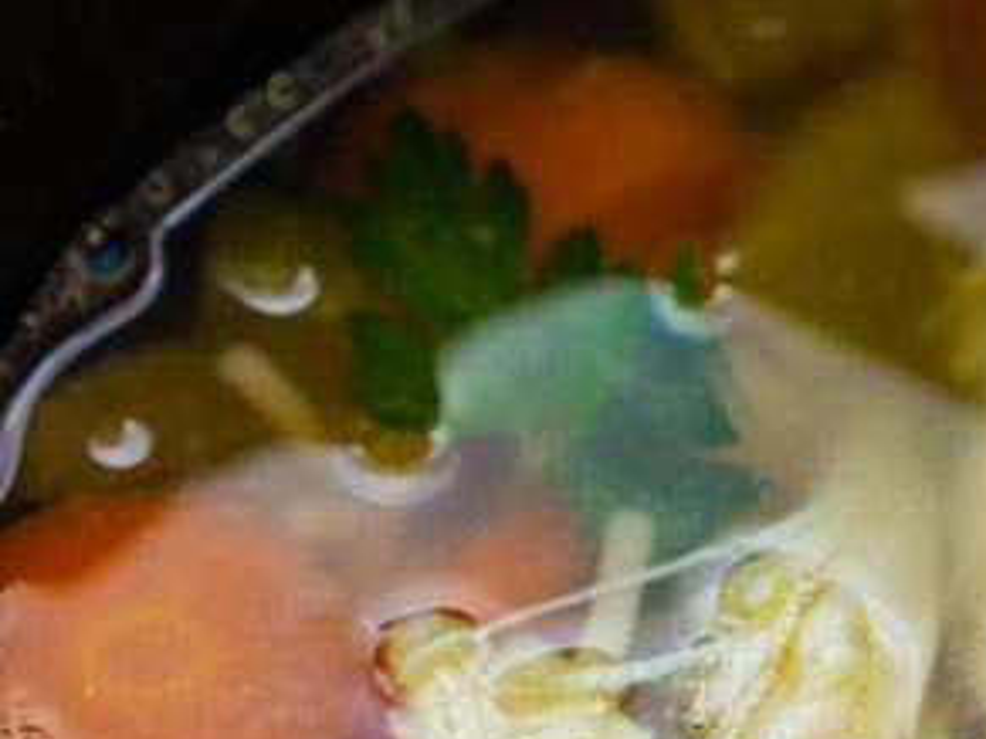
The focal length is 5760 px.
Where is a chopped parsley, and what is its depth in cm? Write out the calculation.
Position in the image: (533, 344)
Edge pixels: (364, 194), (740, 520)
Apparent size = √((740 − 364)² + (520 − 194)²) = 498 px
True size ≈ 3.9 cm
Distance from the camera = focal length × true size / apparent size = 5760 × 3.9 / 498 = 45.1 cm
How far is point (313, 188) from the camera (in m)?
0.46
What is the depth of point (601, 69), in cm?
47.2
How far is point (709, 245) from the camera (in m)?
0.46
